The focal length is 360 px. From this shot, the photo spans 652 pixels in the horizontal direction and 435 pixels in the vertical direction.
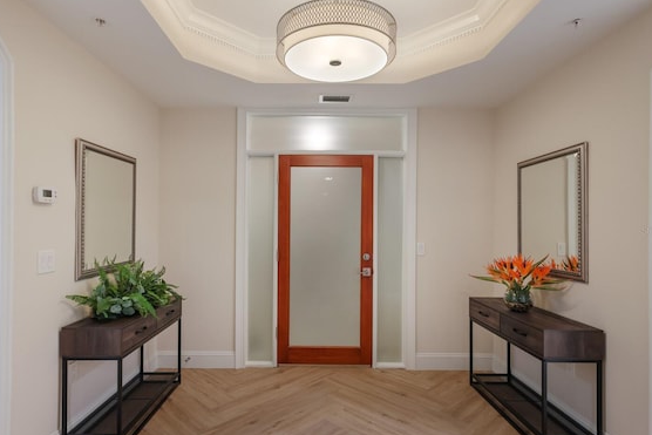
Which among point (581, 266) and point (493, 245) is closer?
point (581, 266)

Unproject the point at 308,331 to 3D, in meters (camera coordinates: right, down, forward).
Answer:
(-0.18, 1.15, 3.62)

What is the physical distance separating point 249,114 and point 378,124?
130 centimetres

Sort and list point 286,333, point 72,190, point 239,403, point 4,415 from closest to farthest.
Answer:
point 4,415 → point 72,190 → point 239,403 → point 286,333

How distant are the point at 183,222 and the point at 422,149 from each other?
247 centimetres

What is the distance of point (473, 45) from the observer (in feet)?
8.96

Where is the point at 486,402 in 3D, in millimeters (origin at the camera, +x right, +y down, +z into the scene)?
(1282, 1493, 2924)

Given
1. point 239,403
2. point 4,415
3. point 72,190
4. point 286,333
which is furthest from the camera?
point 286,333

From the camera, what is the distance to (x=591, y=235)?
2.42 metres

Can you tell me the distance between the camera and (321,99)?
334cm

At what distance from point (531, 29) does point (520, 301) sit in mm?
1823

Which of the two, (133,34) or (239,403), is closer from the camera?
(133,34)

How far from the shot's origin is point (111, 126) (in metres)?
2.73

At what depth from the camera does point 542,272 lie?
264 cm

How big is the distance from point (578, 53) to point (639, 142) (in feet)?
2.76

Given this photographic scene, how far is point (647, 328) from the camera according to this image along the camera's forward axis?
6.55 feet

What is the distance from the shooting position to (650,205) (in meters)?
2.01

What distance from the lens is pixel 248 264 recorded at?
3589 mm

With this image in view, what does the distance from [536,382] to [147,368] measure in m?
3.39

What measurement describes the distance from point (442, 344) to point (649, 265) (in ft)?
6.45

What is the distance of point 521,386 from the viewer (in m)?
3.12

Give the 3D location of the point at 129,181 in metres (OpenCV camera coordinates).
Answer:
(-1.63, -0.30, 2.95)
